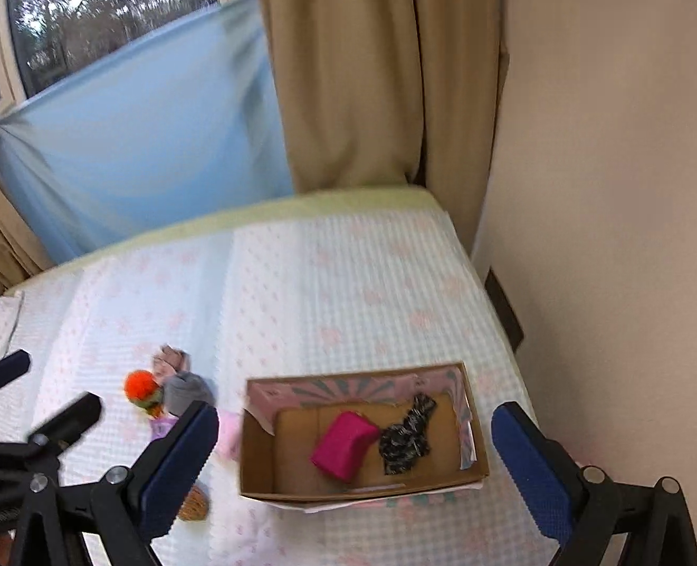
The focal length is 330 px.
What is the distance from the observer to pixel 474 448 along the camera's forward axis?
0.357 metres

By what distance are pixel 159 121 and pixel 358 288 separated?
86.7 centimetres

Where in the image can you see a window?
(104, 0)

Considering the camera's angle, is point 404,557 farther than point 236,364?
No

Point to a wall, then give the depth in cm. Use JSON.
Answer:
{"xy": [616, 216], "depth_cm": 38.6}

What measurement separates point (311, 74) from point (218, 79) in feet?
1.163

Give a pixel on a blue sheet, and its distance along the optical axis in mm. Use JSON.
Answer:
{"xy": [140, 127], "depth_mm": 829}

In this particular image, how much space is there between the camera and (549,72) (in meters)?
0.444

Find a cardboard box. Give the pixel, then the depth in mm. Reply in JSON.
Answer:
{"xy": [257, 459], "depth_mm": 395}

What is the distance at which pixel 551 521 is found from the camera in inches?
2.26

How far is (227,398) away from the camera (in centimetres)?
52.4

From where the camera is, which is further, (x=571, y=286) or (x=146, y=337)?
(x=146, y=337)

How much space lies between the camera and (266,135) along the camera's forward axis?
0.960m

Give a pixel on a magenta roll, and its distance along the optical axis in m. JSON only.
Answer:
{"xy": [344, 443], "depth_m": 0.415}

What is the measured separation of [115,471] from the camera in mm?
61

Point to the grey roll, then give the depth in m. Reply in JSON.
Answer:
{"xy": [185, 390], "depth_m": 0.477}

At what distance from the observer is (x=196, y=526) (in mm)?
369

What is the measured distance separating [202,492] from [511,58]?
1070mm

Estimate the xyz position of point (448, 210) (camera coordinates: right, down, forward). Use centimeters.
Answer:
(29.9, -22.4, 93.2)

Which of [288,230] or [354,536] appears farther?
[288,230]

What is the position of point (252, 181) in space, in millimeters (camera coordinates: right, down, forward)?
(-335, -364, 1070)

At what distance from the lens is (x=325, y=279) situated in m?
0.680

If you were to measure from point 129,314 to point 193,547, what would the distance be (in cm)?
56.4
